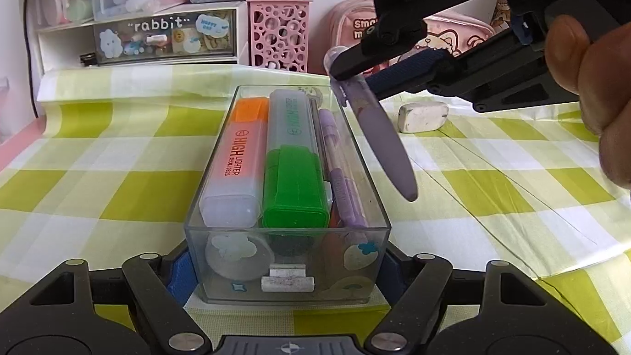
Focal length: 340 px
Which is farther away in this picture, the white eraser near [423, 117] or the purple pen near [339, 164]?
The white eraser.
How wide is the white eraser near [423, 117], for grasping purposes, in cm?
About 3 cm.
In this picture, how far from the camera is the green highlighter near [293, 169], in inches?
Estimated at 5 in.
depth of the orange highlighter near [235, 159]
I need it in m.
Around 0.14 m.
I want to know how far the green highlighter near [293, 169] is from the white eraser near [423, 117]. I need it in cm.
Roughly 19 cm.
